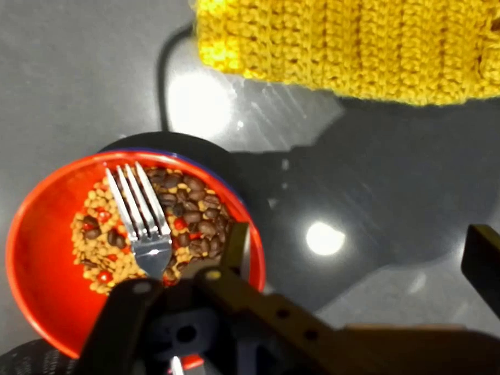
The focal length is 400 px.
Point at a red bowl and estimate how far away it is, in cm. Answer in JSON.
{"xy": [60, 306], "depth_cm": 24.9}
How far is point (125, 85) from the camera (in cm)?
24.6
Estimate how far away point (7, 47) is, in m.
0.235
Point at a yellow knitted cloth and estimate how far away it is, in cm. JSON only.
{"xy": [419, 52], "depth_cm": 23.0}
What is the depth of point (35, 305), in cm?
23.1
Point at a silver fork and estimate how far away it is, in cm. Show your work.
Position in the image: (145, 222)
Opposite edges: (125, 226), (163, 213)
Apparent size = √((163 - 125)² + (226 - 213)²) = 40 px
Actual size ≈ 2.6 cm
Distance = focal length · actual size / apparent size = 400 · 2.6 / 40 = 26.0 cm
